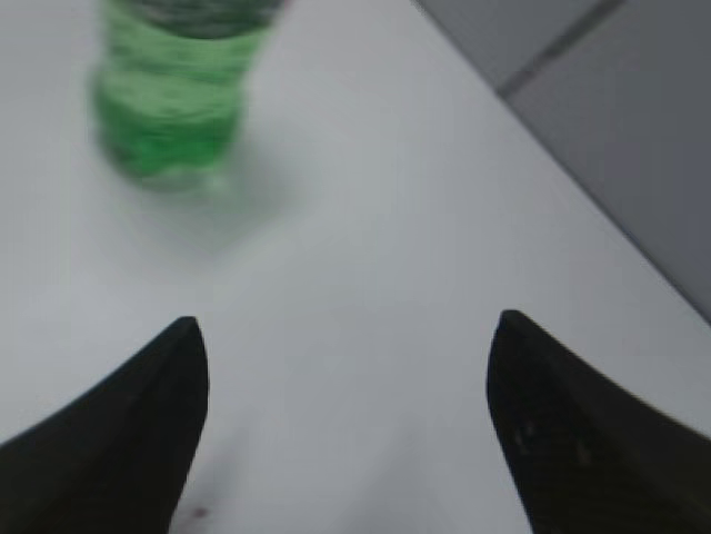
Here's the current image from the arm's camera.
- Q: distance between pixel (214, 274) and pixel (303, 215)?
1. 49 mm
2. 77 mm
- 1.
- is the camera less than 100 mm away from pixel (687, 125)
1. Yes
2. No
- 2.
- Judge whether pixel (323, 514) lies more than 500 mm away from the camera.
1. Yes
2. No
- 2.
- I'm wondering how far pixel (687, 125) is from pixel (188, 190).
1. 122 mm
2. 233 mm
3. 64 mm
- 2.
